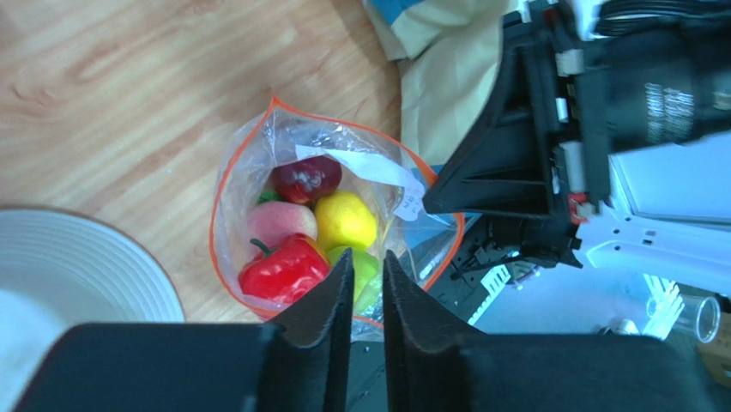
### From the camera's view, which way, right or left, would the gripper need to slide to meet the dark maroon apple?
Left.

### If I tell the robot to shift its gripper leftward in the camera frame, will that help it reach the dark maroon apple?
Yes.

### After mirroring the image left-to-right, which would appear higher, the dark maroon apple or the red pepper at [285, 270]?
The dark maroon apple.

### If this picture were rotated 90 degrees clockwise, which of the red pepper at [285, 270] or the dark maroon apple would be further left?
The red pepper.

